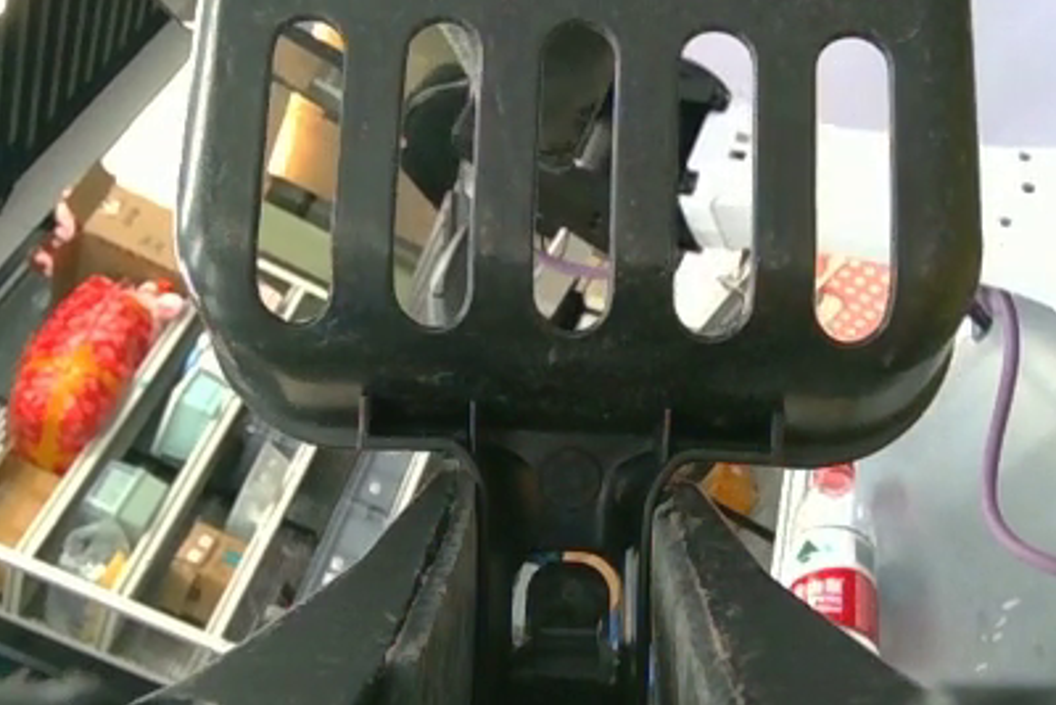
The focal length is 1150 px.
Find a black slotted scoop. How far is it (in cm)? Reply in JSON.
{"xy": [574, 413], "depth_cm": 13.1}
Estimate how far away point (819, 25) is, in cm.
12.9
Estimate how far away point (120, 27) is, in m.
4.298
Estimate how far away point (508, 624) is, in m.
0.126
